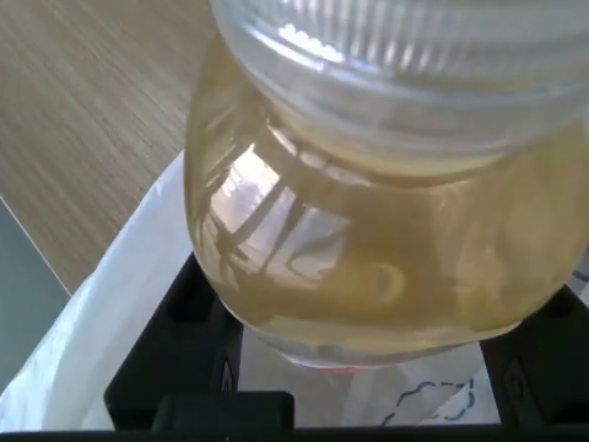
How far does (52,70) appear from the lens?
0.303 m

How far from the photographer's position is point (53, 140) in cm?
27.2

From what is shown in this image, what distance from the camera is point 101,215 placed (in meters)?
0.241

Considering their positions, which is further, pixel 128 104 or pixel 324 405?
pixel 128 104

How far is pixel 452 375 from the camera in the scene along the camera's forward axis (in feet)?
0.576

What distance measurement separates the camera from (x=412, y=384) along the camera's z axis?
177 mm

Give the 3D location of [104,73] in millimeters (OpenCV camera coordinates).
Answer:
(-139, -109, 297)

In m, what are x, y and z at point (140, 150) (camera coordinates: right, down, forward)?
(-0.100, -0.046, 0.262)

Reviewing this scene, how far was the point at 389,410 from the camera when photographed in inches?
6.84

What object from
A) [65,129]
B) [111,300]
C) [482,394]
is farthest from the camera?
[65,129]

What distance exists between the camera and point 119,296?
0.690 feet

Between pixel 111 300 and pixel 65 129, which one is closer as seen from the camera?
pixel 111 300

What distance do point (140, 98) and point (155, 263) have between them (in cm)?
13.3

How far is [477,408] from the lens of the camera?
15.8 centimetres

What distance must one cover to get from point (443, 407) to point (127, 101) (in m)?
0.270

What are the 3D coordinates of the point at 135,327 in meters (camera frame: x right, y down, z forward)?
(-0.078, 0.052, 0.198)

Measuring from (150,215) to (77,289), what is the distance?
0.054m

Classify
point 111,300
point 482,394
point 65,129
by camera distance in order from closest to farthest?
point 482,394
point 111,300
point 65,129

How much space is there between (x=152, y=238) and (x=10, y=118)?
0.159 m

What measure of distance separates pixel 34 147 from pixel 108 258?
0.109 m

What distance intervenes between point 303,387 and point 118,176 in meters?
0.171

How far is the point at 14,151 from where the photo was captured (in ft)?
0.886

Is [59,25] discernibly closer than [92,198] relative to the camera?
No
